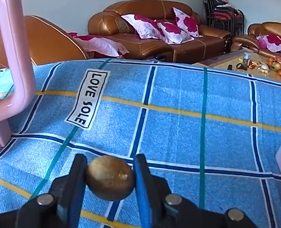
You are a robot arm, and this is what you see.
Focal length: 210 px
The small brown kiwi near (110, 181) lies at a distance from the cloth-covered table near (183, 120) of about 17.9 cm.
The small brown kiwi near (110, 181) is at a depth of 10.0 cm.
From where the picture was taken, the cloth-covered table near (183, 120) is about 26.3 cm away.
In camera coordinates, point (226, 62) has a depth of 159.8 cm.
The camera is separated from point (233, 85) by 28.4 cm.
